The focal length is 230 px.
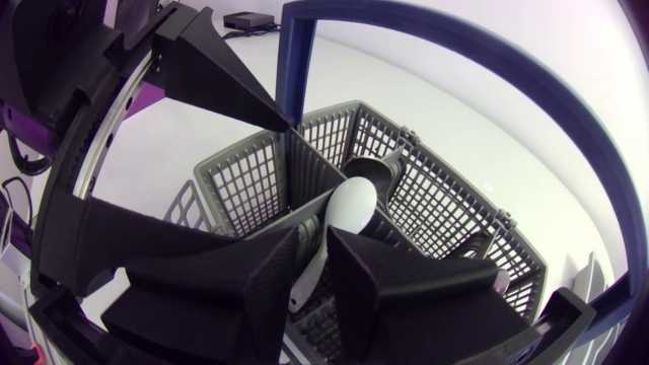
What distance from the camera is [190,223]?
0.756 ft

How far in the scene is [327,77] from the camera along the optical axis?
484mm

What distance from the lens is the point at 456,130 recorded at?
39.5cm

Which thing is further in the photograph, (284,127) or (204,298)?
(284,127)

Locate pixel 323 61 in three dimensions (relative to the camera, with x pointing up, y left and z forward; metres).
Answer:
(0.286, -0.023, 0.555)

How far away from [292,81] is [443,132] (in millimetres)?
349

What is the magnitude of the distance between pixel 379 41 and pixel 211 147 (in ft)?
1.84

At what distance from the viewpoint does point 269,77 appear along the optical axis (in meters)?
0.47

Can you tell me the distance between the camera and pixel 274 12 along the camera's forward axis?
81.3 centimetres

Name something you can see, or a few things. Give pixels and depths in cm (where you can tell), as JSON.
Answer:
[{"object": "dark scoop", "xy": [370, 173]}, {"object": "white spoon", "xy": [349, 207], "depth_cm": 12.7}]

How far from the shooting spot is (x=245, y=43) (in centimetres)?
65.0

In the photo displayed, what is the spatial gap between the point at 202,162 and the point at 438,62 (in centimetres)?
60.5

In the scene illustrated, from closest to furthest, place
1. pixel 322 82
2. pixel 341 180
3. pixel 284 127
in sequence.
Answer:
pixel 284 127
pixel 341 180
pixel 322 82

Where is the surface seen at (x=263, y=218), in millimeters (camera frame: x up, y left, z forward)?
(-46, 51, 217)

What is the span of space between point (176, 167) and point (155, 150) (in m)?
0.07

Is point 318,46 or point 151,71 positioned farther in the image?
point 318,46

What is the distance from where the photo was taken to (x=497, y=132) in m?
0.42

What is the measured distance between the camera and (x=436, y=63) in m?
0.50
